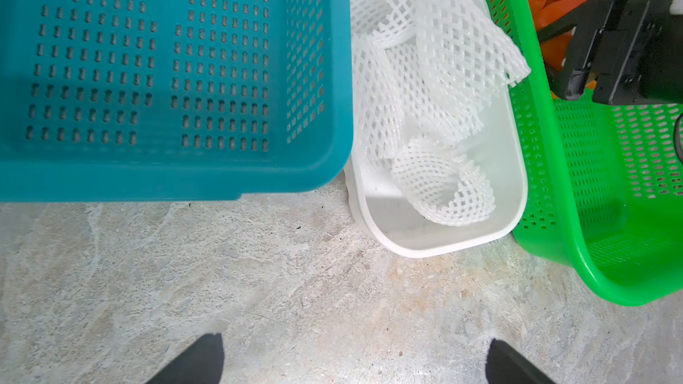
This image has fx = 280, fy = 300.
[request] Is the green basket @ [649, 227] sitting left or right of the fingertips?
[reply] right
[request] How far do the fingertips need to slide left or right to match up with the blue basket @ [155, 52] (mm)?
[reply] left by 166
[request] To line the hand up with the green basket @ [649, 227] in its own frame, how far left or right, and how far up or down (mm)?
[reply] right by 359 / down by 118
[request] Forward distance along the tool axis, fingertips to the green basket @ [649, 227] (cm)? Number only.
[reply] 22.6
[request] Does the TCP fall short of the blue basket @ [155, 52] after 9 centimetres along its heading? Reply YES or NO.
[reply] YES
